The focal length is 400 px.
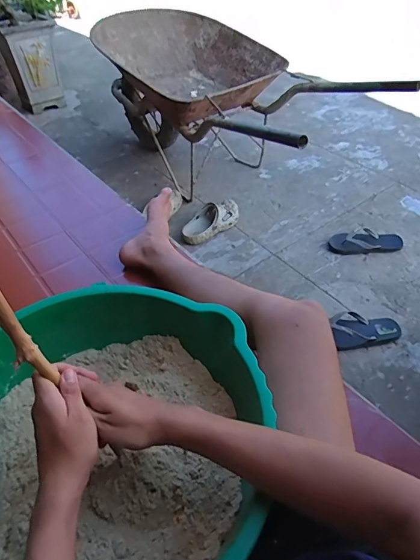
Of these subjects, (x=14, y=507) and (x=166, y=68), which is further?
(x=166, y=68)

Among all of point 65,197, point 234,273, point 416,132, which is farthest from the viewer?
point 416,132

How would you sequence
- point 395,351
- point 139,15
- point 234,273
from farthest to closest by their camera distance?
point 139,15
point 234,273
point 395,351

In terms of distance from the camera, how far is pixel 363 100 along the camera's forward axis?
2.31 metres

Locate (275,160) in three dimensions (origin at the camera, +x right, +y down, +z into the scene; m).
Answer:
(0.312, -0.566, 1.894)

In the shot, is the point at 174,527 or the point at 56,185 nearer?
the point at 174,527

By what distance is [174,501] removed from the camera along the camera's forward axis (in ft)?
1.69

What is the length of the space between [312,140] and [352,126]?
0.32 m

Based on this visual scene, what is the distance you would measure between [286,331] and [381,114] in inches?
82.45

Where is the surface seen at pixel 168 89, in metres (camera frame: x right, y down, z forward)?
(-0.173, -0.798, 1.673)

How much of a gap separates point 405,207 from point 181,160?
105.0 centimetres

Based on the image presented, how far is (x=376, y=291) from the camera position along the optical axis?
4.229ft

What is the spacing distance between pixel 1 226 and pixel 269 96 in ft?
6.30

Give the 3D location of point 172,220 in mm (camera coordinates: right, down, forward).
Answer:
(-153, -243, 1623)

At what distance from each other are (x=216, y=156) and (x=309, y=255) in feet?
2.64

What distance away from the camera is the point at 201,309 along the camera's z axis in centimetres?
61.9

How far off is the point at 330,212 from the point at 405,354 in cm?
69.0

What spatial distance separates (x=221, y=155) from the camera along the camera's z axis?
1953mm

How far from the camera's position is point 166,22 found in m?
1.77

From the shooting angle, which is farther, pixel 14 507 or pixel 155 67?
pixel 155 67

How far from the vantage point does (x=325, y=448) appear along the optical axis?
0.39 meters

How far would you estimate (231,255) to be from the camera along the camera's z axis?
1450 mm

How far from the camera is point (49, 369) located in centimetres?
47.4
